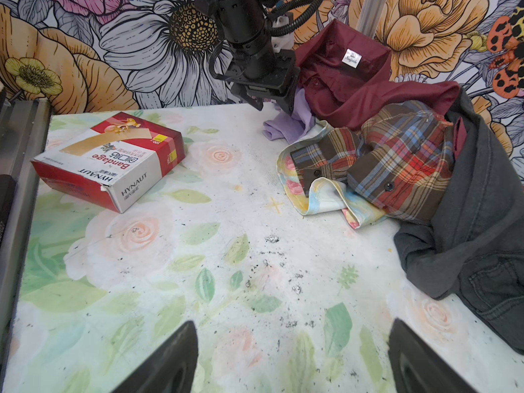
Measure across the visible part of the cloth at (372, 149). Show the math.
True span ~ 20.1 cm
Edge pixels: (325, 137), (451, 171)
Span in the image = sqrt((451 - 325)**2 + (171 - 137)**2) = 131 px
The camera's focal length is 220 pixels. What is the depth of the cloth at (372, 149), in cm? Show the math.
Distance = focal length * true span / span in the image = 220 * 20.1 / 131 = 33.8 cm
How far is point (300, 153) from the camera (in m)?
0.404
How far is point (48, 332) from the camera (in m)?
0.193
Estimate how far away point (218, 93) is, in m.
0.551
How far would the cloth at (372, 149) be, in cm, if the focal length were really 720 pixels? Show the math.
Distance = focal length * true span / span in the image = 720 * 20.1 / 131 = 110.5 cm
